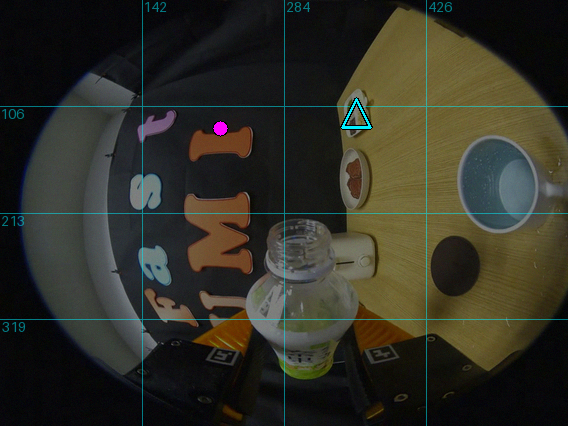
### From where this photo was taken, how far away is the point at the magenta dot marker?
69.9 centimetres

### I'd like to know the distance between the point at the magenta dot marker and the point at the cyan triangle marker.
53.0 centimetres

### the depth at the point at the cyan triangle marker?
45.2 centimetres

